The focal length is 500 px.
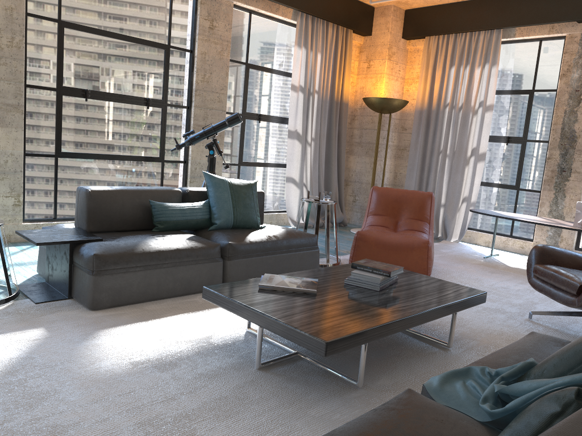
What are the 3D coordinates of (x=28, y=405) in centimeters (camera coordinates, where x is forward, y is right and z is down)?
(199, -103, 74)

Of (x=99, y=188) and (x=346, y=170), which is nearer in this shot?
(x=99, y=188)

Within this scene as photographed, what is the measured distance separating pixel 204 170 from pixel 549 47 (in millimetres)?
4483

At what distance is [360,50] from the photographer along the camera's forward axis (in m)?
7.55

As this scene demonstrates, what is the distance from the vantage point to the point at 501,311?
3805mm

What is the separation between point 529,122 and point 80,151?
210 inches

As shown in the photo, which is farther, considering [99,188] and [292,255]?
[292,255]

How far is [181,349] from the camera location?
2.64 meters

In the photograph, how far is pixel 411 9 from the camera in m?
7.24

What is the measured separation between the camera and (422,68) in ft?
23.7

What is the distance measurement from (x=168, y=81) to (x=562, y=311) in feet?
14.4

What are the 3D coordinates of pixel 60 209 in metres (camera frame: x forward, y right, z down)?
(4.98, -2.28, -0.09)

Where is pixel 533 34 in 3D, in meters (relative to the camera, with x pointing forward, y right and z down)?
(6.21, 2.99, -2.26)

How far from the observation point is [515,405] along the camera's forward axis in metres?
1.37

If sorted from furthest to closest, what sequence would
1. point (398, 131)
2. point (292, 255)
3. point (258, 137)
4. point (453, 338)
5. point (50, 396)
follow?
point (398, 131)
point (258, 137)
point (292, 255)
point (453, 338)
point (50, 396)

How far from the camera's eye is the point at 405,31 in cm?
733

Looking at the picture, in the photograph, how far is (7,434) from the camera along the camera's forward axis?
1.79 m

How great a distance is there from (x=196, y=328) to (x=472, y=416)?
183 centimetres

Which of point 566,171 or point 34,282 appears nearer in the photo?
point 34,282

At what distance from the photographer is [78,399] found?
2.06m

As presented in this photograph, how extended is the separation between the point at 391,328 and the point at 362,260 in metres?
0.80

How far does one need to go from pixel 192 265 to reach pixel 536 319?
2527 millimetres

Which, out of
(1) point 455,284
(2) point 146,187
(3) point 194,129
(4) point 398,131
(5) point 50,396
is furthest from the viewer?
(4) point 398,131
